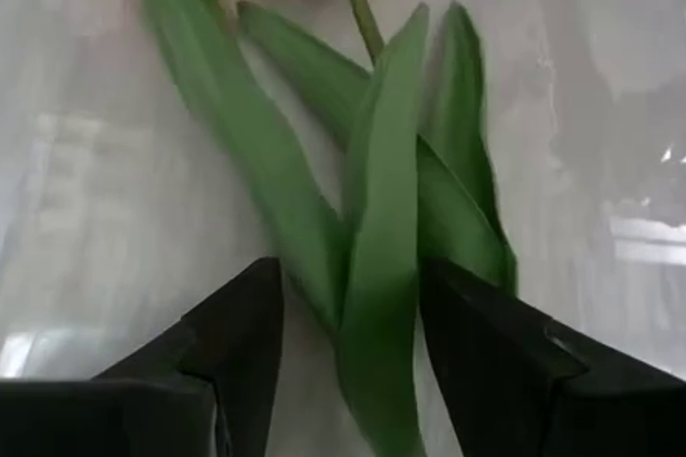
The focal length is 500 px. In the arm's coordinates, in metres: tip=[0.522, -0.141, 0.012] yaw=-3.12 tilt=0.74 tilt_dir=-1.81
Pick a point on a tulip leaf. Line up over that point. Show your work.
Tulip leaf: pixel (462, 236)
Spot straight below the gripper: (351, 281)
Gap right in the image: about 0.023 m
Gap up in the image: about 0.010 m
Image right, in the arm's axes = (cos(yaw), sin(yaw)) = (cos(-3.12), sin(-3.12)) = (-1.000, -0.022)
Image up, in the arm's axes = (-sin(yaw), cos(yaw)) = (0.022, -1.000)
Move = gap right * image right + gap up * image up = 0.023 * (-1.000, -0.022) + 0.010 * (0.022, -1.000) = (-0.023, -0.011) m
Goal = tip + move = (0.522, -0.141) + (-0.023, -0.011) = (0.499, -0.152) m
Distance to move = sqrt((-0.023)^2 + (-0.011)^2) = 0.025 m
Lined up before the move (within 0.02 m)? 0.025 >= 0.02, so no
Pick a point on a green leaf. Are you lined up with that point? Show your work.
Green leaf: pixel (226, 99)
Spot straight below the gripper: (351, 281)
Gap right in the image: about -0.030 m
Gap up in the image: about 0.038 m
Image right, in the arm's axes = (cos(yaw), sin(yaw)) = (cos(-3.12), sin(-3.12)) = (-1.000, -0.022)
Image up, in the arm's axes = (-sin(yaw), cos(yaw)) = (0.022, -1.000)
Move = gap right * image right + gap up * image up = -0.030 * (-1.000, -0.022) + 0.038 * (0.022, -1.000) = (0.031, -0.037) m
Goal = tip + move = (0.522, -0.141) + (0.031, -0.037) = (0.553, -0.178) m
Distance to move = sqrt(0.031^2 + (-0.037)^2) = 0.048 m
Lined up (within 0.02 m)? 0.048 >= 0.02, so no
